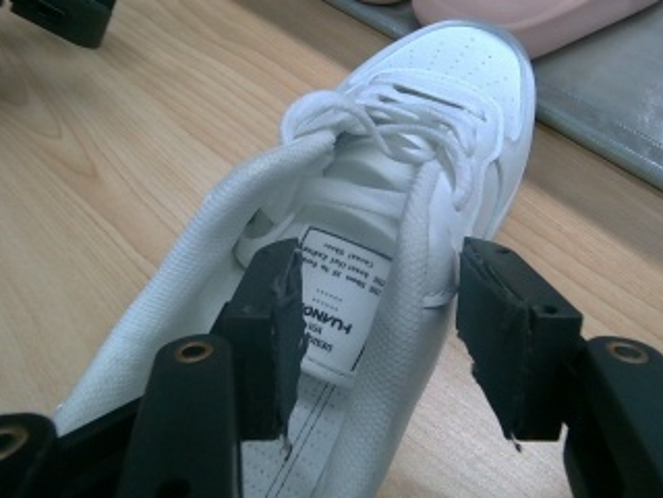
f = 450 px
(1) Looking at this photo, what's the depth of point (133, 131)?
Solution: That's 25.9 centimetres.
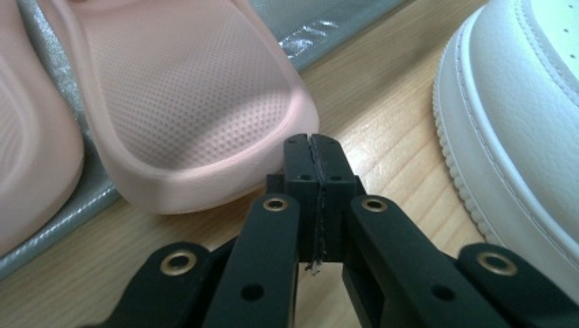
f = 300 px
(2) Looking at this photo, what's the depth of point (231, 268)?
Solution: That's 5.5 centimetres.
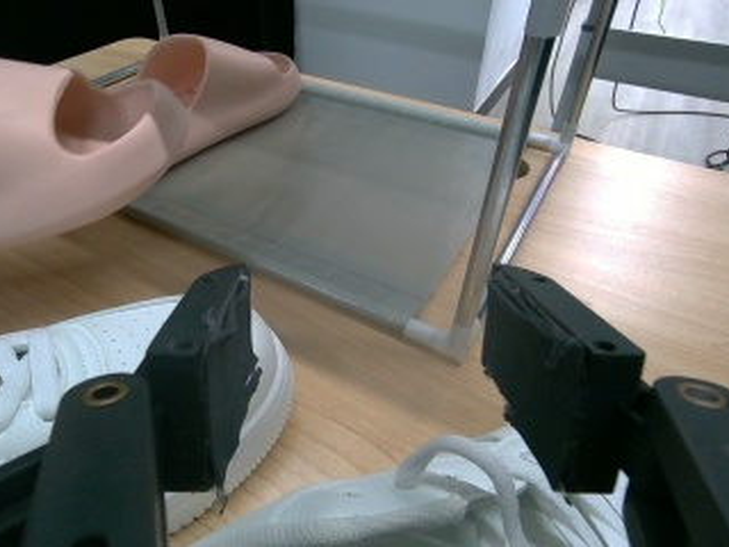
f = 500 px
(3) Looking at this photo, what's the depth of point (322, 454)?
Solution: That's 22.8 centimetres.
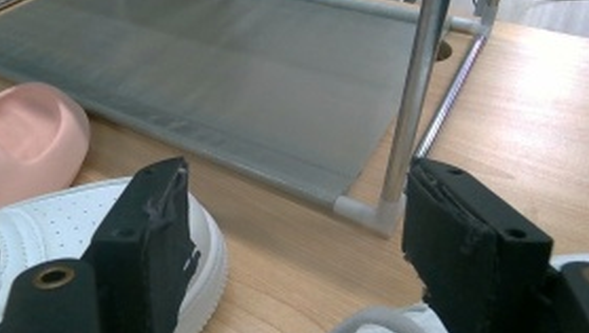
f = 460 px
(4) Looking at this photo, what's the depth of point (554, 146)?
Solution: That's 31.9 centimetres.
